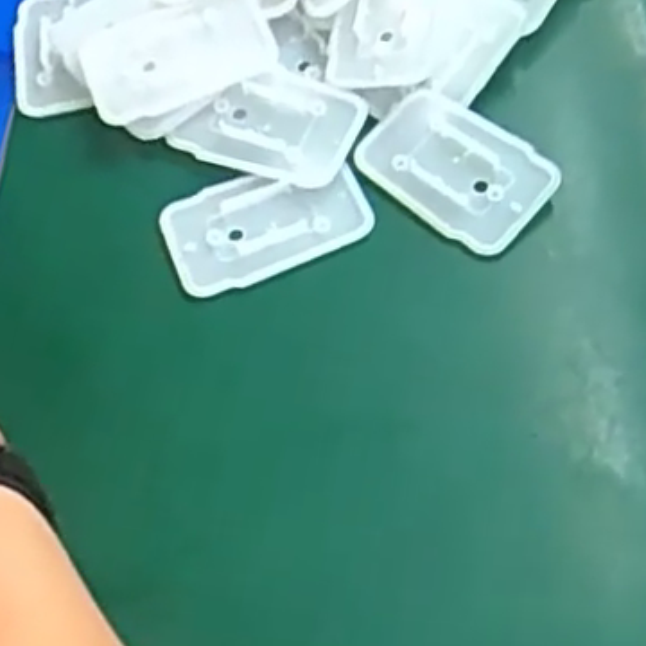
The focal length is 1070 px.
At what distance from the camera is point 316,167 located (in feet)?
1.260

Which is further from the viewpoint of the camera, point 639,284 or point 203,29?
point 203,29

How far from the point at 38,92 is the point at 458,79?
16.2 centimetres

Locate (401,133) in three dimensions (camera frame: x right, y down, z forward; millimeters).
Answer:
(29, -69, 389)

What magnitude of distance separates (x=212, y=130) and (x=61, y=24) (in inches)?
3.30

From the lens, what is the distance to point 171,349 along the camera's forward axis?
0.362 meters

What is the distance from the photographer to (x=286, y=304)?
36.4 cm

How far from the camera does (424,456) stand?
13.03 inches

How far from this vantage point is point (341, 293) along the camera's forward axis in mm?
364

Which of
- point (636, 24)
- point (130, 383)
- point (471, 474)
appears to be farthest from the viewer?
point (636, 24)

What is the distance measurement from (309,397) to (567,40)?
0.177 meters

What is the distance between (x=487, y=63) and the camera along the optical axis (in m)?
0.393

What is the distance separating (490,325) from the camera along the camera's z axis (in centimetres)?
34.7

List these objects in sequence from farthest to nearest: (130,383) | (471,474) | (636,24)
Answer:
(636,24)
(130,383)
(471,474)

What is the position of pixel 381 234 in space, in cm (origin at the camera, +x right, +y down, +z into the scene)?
(2.1, -3.1, 37.4)

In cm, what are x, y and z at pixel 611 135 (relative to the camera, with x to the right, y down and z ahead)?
(10.4, -6.8, 37.8)

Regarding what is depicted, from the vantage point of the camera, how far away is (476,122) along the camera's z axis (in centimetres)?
38.2

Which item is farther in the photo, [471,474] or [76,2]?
[76,2]

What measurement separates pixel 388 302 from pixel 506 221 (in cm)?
4.9

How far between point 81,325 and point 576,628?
189 millimetres

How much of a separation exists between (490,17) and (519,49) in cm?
1.6

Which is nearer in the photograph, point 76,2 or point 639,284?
point 639,284

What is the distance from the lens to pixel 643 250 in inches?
13.87
